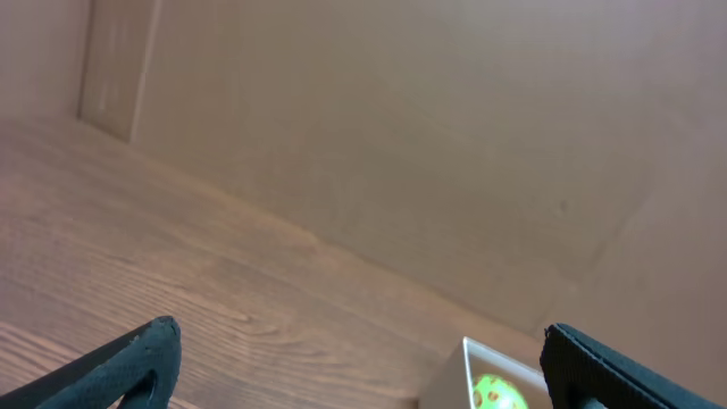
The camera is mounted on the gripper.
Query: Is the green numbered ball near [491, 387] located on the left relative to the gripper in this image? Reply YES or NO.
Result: NO.
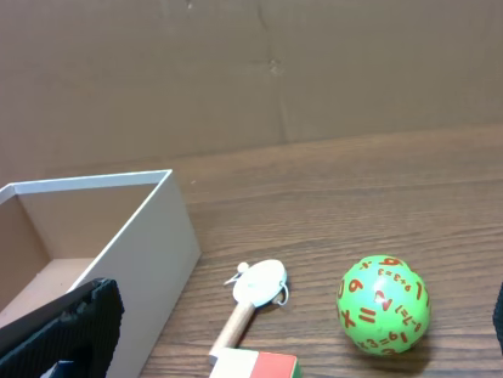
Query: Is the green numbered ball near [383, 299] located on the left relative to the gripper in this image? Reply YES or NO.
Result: NO.
